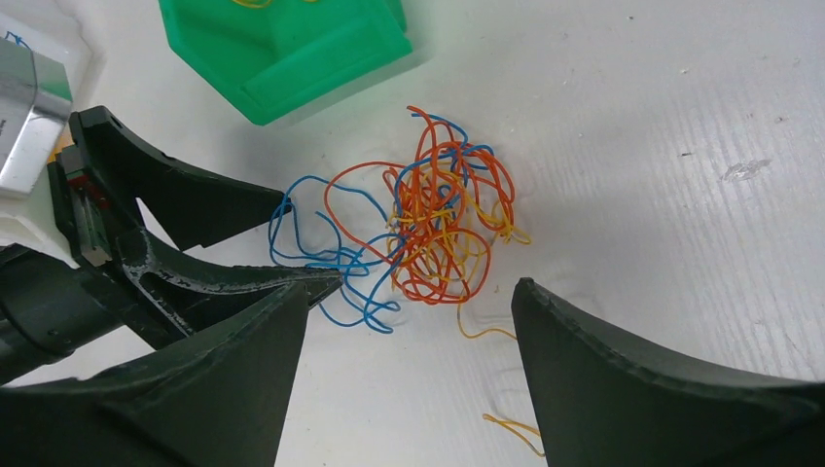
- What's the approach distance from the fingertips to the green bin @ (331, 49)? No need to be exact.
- 6in.
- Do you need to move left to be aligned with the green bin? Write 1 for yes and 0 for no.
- 1
